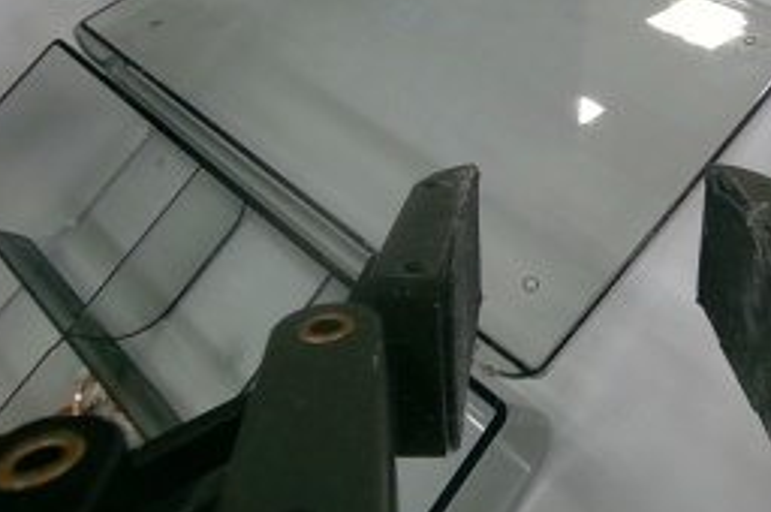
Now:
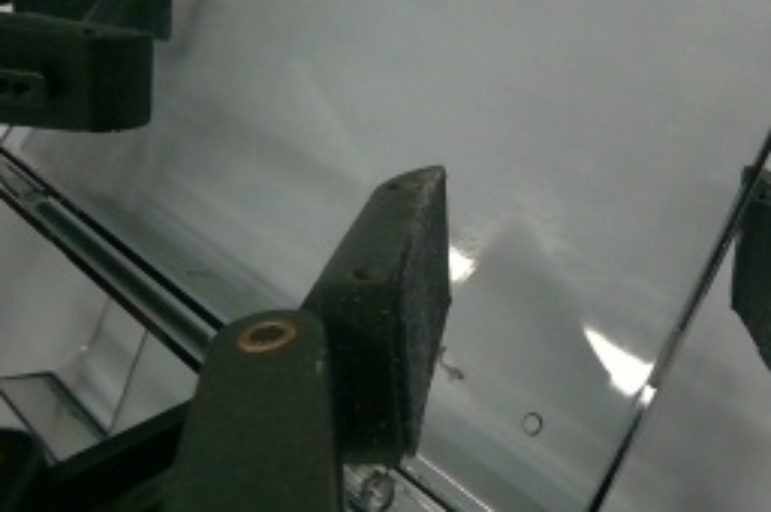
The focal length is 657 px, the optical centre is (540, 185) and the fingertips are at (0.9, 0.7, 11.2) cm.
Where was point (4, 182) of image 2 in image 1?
[84, 49]
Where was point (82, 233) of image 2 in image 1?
[160, 96]
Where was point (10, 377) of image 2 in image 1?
out of view
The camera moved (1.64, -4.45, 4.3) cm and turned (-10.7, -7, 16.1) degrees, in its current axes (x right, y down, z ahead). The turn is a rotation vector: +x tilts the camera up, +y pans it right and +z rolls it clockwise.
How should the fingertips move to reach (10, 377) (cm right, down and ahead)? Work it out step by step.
Match in image 1: out of view, so can't triangulate
Depth ≈ 19.0 cm
Right of the camera ≈ -15.5 cm
Down from the camera ≈ 5.6 cm
From the fingertips = (right, down, depth) − fingertips = (-15.5, 5.6, 19.0) − (0.9, 0.7, 11.2) = (-16.4, 4.9, 7.8) cm
Between the fingers? no
